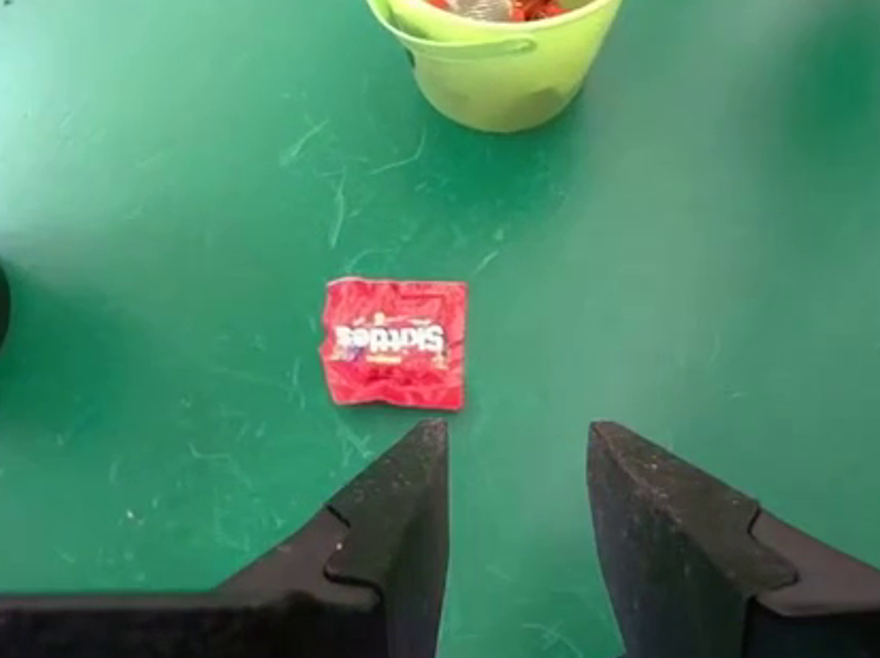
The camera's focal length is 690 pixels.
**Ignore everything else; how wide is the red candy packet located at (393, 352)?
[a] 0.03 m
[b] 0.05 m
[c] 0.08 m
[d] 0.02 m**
c

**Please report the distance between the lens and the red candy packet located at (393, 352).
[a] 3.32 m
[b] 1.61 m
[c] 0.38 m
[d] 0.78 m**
c

